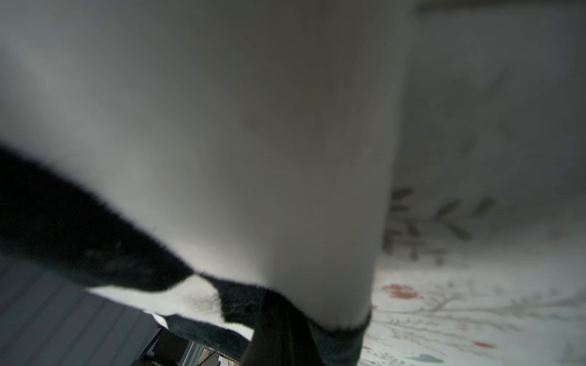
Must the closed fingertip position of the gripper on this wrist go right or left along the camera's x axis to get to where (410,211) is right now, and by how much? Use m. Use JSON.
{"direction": "right", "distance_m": 0.028}

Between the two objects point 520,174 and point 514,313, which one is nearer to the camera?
point 520,174

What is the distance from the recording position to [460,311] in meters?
0.072

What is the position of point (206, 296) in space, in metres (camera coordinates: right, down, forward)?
(-0.045, 0.062, 0.118)

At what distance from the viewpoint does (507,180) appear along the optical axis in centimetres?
3.5

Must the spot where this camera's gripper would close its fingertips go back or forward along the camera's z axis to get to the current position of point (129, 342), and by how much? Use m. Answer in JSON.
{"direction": "forward", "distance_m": 0.529}

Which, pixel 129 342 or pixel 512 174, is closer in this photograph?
pixel 512 174

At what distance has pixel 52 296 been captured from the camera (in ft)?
1.701

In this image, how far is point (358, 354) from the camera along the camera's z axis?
0.354 ft

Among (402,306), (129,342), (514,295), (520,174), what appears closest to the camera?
(520,174)

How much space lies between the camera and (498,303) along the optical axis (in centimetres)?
6.2

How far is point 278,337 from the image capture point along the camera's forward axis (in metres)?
0.065

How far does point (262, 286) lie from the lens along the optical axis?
0.292 ft

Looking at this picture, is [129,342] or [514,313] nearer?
[514,313]

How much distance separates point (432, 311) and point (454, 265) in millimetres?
36

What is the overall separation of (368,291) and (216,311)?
9.9cm

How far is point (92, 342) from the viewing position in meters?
0.564

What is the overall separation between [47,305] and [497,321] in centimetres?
83.4

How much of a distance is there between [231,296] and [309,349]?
0.059m

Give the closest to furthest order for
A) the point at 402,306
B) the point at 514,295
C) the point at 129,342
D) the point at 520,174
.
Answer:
the point at 520,174, the point at 514,295, the point at 402,306, the point at 129,342

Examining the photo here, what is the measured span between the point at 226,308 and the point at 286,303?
0.060 m

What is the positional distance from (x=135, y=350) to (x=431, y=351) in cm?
85.0

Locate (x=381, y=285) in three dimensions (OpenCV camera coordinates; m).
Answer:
(0.035, 0.036, 0.075)

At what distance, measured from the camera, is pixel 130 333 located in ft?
2.063

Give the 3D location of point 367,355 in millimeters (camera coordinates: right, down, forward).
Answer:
(66, 131, 165)

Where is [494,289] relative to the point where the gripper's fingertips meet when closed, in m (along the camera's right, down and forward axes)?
(0.058, -0.022, -0.038)

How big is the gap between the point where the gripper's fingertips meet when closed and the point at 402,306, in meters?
0.048
